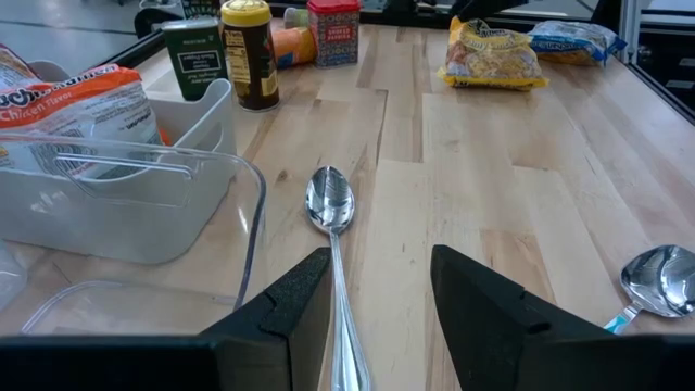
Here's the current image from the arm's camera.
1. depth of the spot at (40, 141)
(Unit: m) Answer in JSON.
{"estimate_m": 0.198}
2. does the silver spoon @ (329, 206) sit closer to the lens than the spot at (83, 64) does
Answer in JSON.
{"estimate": true}
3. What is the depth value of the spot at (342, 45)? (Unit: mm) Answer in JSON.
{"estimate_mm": 490}
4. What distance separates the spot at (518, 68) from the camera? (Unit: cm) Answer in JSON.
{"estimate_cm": 44.6}
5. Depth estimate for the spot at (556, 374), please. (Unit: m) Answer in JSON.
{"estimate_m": 0.051}
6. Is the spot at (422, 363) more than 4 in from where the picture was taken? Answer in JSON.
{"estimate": true}
